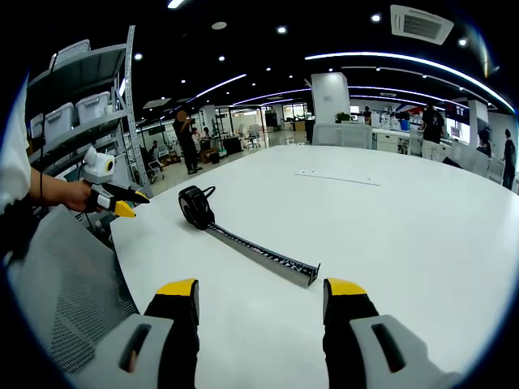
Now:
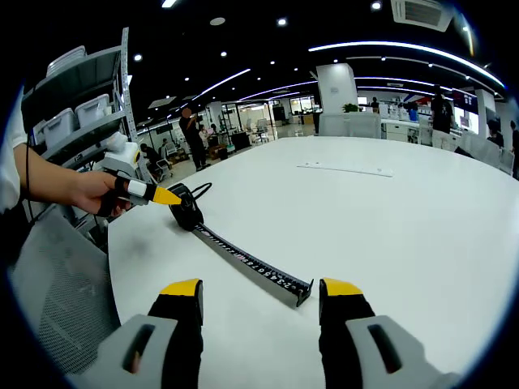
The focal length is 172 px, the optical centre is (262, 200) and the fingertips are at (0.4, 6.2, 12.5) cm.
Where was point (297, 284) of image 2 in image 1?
[307, 268]
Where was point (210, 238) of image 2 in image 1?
[225, 236]
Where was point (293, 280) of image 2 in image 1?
[304, 266]
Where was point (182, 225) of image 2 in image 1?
[195, 224]
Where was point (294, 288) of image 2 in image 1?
[305, 271]
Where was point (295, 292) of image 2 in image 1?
[307, 274]
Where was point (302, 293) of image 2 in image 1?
[312, 274]
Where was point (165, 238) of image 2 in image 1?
[178, 236]
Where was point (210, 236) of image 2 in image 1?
[224, 234]
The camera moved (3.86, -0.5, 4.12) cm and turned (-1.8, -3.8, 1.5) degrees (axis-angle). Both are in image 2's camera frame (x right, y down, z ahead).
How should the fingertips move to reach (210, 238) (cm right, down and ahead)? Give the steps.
Same point in image 1: (225, 236)
Lens distortion: small
With the camera's turn undone = (225, 236) rotated by (1.8, 3.8, -1.5) degrees = (238, 231)
Shift in x = 238 − 210 = 28 px
Pixels from centre = 238 − 262 = -24 px
Depth = (focal length × move right − pixels from centre × move ahead) ÷ shift = (172 × 3.86 − (-24) × 4.12) ÷ 28 = (663.92 − (-98.88)) ÷ 28 = 762.8 ÷ 28 = 27.2 cm
Right of the camera ≈ -8.6 cm
Down from the camera ≈ 6.4 cm
From the fingertips = (right, down, depth) − fingertips = (-8.6, 6.4, 27.2) − (0.4, 6.2, 12.5) = (-9.0, 0.2, 14.7) cm
Is that point where the fingertips would close? no
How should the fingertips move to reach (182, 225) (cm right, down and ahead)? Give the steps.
Same point in image 1: (195, 224)
Lens distortion: small
With the camera's turn undone = (195, 224) rotated by (1.8, 3.8, -1.5) degrees = (209, 220)
Shift in x = 209 − 182 = 27 px
Pixels from centre = 209 − 262 = -53 px
Depth = (focal length × move right − pixels from centre × move ahead) ÷ shift = (172 × 3.86 − (-53) × 4.12) ÷ 27 = (663.92 − (-218.36)) ÷ 27 = 882.28 ÷ 27 = 32.7 cm
Right of the camera ≈ -16.5 cm
Down from the camera ≈ 5.3 cm
From the fingertips = (right, down, depth) − fingertips = (-16.5, 5.3, 32.7) − (0.4, 6.2, 12.5) = (-16.9, -0.9, 20.2) cm
Is that point where the fingertips would close? no
